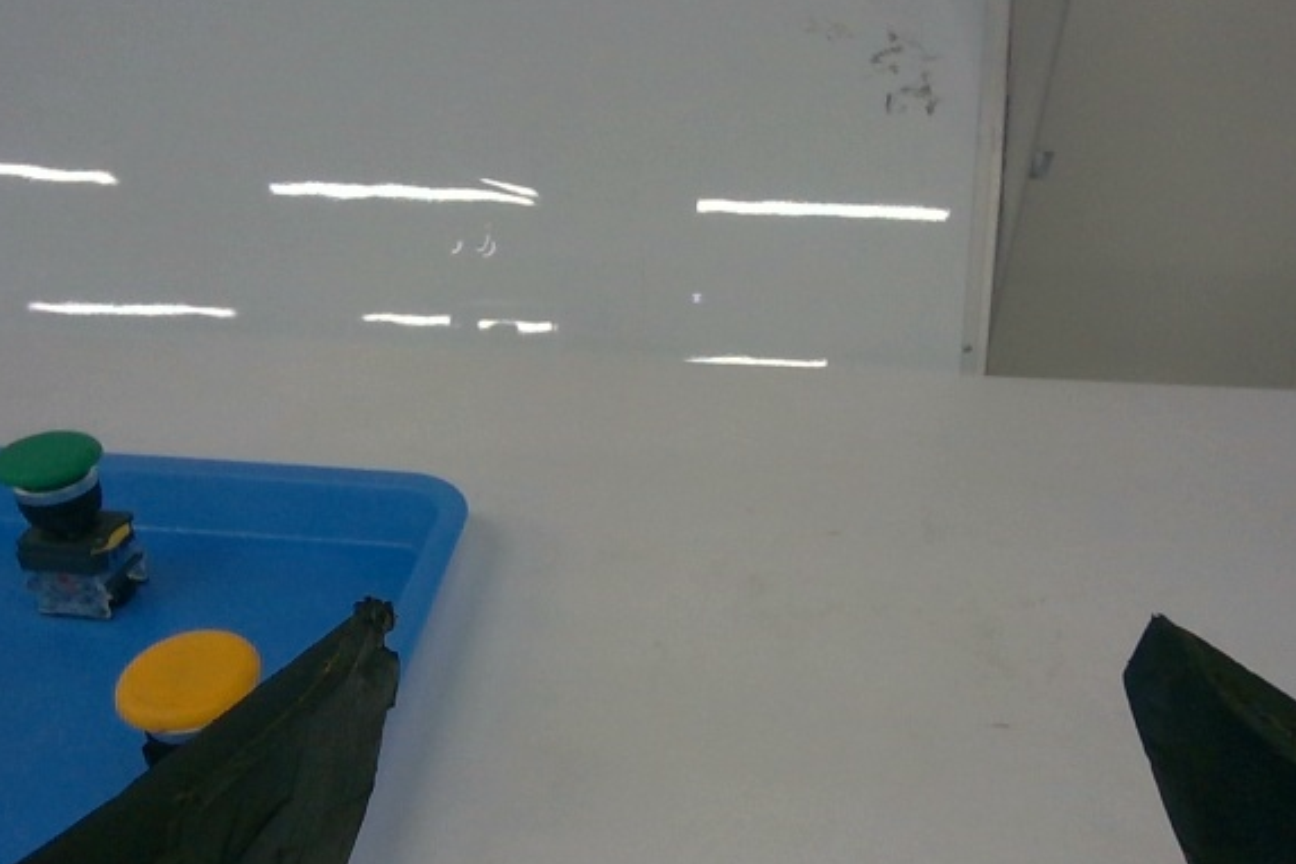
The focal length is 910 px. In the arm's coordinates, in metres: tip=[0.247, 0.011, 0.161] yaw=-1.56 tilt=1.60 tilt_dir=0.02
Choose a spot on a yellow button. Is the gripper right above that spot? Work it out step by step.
Yellow button: pixel (191, 675)
Going straight down, the gripper lands: below the picture
Offset right in the picture ~ -0.154 m
Offset up in the picture ~ 0.126 m
Picture right, in the arm's axes = (cos(yaw), sin(yaw)) = (cos(-1.56), sin(-1.56)) = (0.011, -1.000)
Picture up, in the arm's axes = (-sin(yaw), cos(yaw)) = (1.000, 0.011)
Move = offset right * picture right + offset up * picture up = -0.154 * (0.011, -1.000) + 0.126 * (1.000, 0.011) = (0.124, 0.155) m
Target = tip + move = (0.247, 0.011) + (0.124, 0.155) = (0.371, 0.166) m
Length of the move = sqrt(0.124**2 + 0.155**2) = 0.198 m
Lined up (within 0.02 m)? 0.198 >= 0.02, so no
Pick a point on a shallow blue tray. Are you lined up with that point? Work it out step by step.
Shallow blue tray: pixel (265, 555)
Going straight down, the gripper lands: below the picture
Offset right in the picture ~ -0.203 m
Offset up in the picture ~ 0.272 m
Picture right, in the arm's axes = (cos(yaw), sin(yaw)) = (cos(-1.56), sin(-1.56)) = (0.011, -1.000)
Picture up, in the arm's axes = (-sin(yaw), cos(yaw)) = (1.000, 0.011)
Move = offset right * picture right + offset up * picture up = -0.203 * (0.011, -1.000) + 0.272 * (1.000, 0.011) = (0.270, 0.206) m
Target = tip + move = (0.247, 0.011) + (0.270, 0.206) = (0.517, 0.217) m
Length of the move = sqrt(0.270**2 + 0.206**2) = 0.340 m
Lined up (within 0.02 m)? 0.340 >= 0.02, so no
